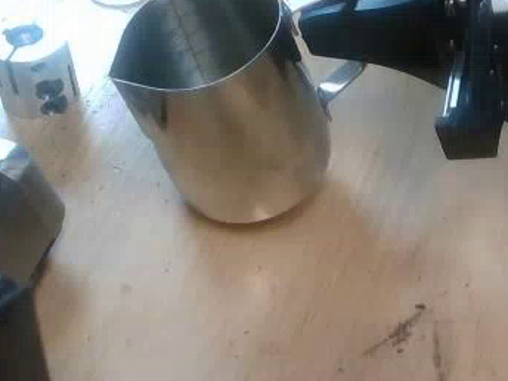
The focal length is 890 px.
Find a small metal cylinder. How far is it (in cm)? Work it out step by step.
Location: (34, 70)
Opposite edges: (22, 25), (44, 114)
Apparent size = sqrt((44 - 22)^2 + (114 - 25)^2) = 92 px
Actual size ≈ 4.7 cm
Distance from the camera = focal length * actual size / apparent size = 890 * 4.7 / 92 = 45.5 cm
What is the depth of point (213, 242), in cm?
41.6
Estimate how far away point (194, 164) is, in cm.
38.3
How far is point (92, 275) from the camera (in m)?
0.400
